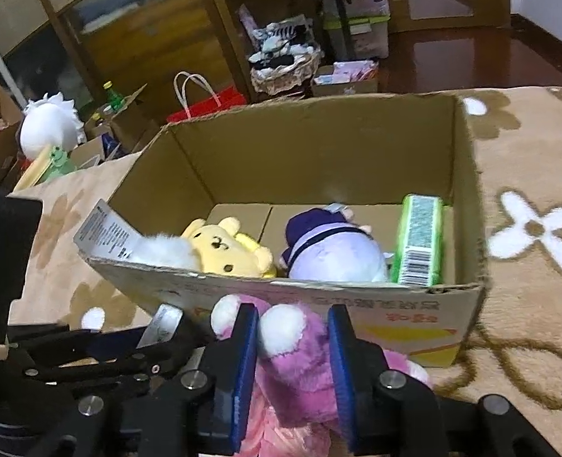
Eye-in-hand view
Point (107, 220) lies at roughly 23.1 cm from the camera.
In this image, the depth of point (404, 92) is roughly 123.8 cm.
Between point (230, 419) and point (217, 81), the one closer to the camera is point (230, 419).
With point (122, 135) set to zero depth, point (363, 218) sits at -80.3 cm.
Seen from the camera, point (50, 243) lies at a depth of 43.3 cm.
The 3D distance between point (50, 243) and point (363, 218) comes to 44.2 cm.
